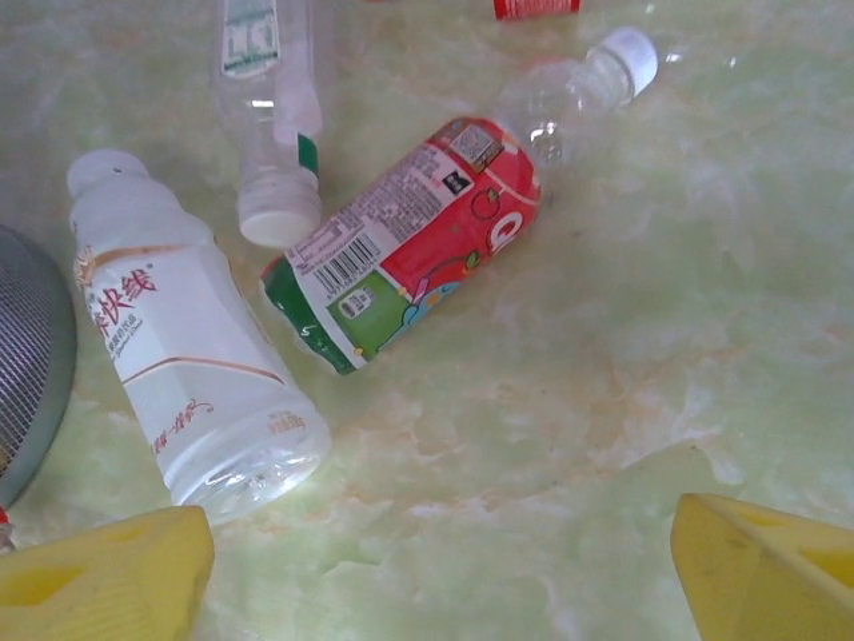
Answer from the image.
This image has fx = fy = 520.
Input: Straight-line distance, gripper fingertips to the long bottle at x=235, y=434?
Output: 12.9 cm
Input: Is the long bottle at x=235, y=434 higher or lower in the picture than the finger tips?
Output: higher
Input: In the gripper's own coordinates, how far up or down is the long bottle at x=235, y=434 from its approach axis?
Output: 5.0 cm down
